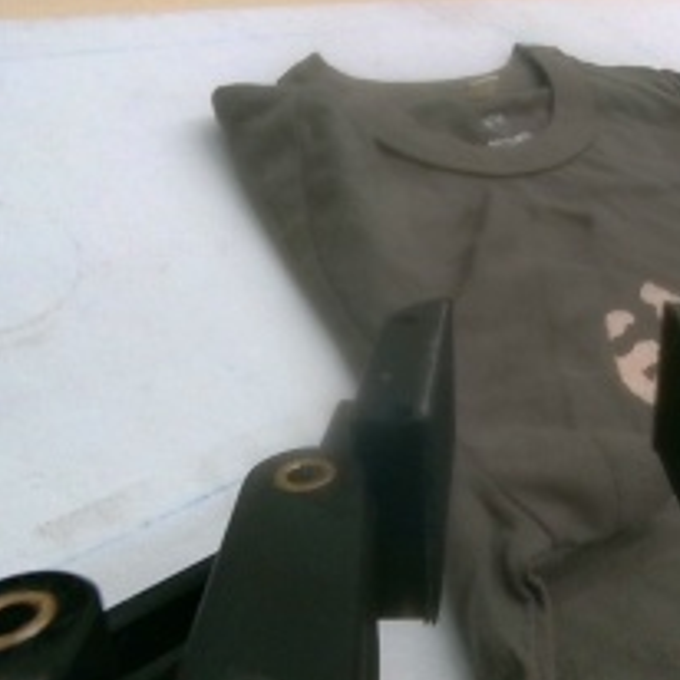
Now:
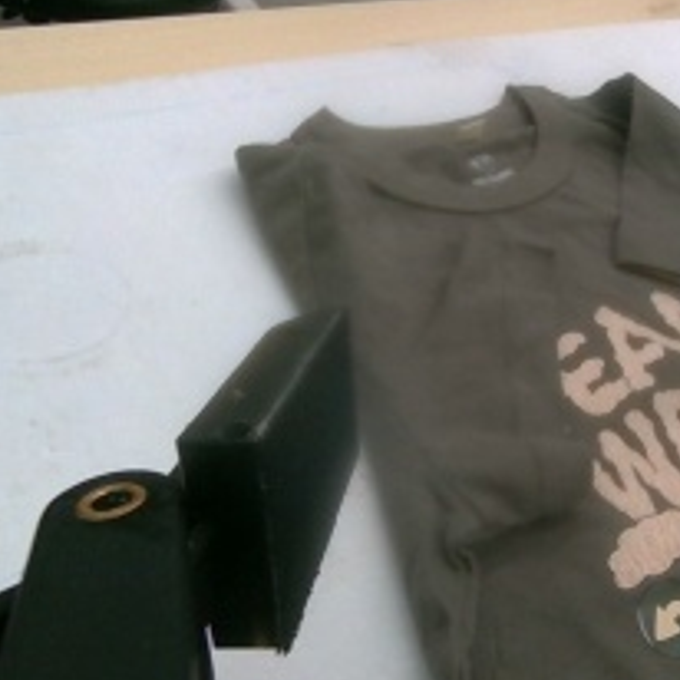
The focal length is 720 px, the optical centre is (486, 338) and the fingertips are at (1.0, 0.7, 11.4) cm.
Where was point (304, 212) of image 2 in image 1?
[300, 163]
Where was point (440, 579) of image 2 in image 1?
[505, 614]
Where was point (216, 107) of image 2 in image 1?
[184, 51]
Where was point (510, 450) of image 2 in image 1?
[573, 448]
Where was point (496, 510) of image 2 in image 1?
[566, 523]
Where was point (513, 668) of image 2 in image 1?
out of view
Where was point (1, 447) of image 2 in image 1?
out of view
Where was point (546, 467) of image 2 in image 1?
[621, 467]
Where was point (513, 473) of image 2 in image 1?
[581, 476]
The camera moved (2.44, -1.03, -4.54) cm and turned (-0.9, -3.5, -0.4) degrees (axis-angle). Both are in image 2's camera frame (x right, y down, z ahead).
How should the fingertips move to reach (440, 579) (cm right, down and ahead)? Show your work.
In image 1: (505, 614)
Lens distortion: small
Corrected for the turn = (505, 614) rotated by (0.9, 3.5, 0.4) degrees = (547, 602)
Disparity in x = 547 - 440 = 107 px
Pixels from centre = 547 - 486 = 61 px
Depth = (focal length * move right - pixels from centre * move ahead) / disparity = (720 * 2.44 - 61 * (-4.54)) / 107 = (1756.8 - (-276.94)) / 107 = 2033.74 / 107 = 19.0 cm
Right of the camera = (x - centre x) * depth / focal length = (440 - 486) * 19.0 / 720 = -1.2 cm
Down from the camera = (y - centre y) * depth / focal length = (579 - 338) * 19.0 / 720 = 6.4 cm
Offset = (right, down, depth) - fingertips = (-1.2, 6.4, 19.0) - (1.0, 0.7, 11.4) = (-2.2, 5.7, 7.6) cm
Between the fingers? no
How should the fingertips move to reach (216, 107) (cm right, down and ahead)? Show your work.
In image 1: (184, 51)
Lens distortion: small
Corrected for the turn = (184, 51) rotated by (0.9, 3.5, 0.4) degrees = (235, 43)
Disparity in y = 43 - 107 = -64 px
Pixels from centre = 43 - 338 = -295 px
Depth = (focal length * move down - pixels from centre * move ahead) / disparity = (720 * (-1.03) - (-295) * (-4.54)) / (-64) = (-741.6 - 1339.3) / (-64) = -2080.9 / (-64) = 32.5 cm
Right of the camera = (x - centre x) * depth / focal length = (216 - 486) * 32.5 / 720 = -12.2 cm
Down from the camera = (y - centre y) * depth / focal length = (107 - 338) * 32.5 / 720 = -10.4 cm
Offset = (right, down, depth) - fingertips = (-12.2, -10.4, 32.5) - (1.0, 0.7, 11.4) = (-13.2, -11.1, 21.1) cm
Between the fingers? no
